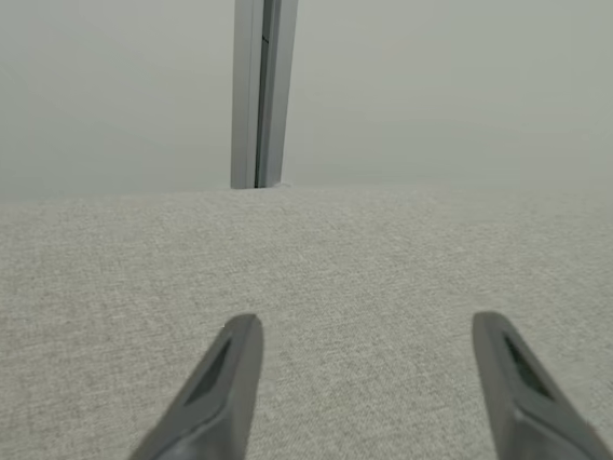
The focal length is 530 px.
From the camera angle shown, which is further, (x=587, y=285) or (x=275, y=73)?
(x=275, y=73)

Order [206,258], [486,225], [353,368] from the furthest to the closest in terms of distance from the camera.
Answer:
[486,225] > [206,258] > [353,368]

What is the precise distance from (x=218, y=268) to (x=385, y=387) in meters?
0.099

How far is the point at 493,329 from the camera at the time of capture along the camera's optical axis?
93 mm

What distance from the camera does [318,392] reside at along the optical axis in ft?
0.576

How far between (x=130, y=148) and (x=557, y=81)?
592 millimetres

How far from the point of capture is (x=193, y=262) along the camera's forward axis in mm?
247

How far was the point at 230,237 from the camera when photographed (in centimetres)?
27.8

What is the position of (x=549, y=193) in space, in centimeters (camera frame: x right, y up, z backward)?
(19.4, 2.9, -41.1)

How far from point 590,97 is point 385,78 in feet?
1.208

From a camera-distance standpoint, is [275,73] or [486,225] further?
[275,73]

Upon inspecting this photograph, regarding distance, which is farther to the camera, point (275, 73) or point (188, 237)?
point (275, 73)

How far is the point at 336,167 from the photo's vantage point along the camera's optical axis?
710 mm

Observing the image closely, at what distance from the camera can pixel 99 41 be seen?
0.536 m

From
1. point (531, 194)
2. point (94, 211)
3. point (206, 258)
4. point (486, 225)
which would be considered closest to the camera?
point (206, 258)

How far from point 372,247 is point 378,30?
0.438 metres

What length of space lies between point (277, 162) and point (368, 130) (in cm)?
12.5

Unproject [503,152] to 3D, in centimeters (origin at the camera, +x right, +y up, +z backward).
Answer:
(29.9, 11.7, -79.2)

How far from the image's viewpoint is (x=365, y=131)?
2.290ft

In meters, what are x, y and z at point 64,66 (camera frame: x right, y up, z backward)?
(-0.223, 0.151, -0.535)

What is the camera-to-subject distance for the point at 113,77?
1.821ft

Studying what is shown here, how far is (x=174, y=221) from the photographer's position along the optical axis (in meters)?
0.289

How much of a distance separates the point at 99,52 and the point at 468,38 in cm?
43.2
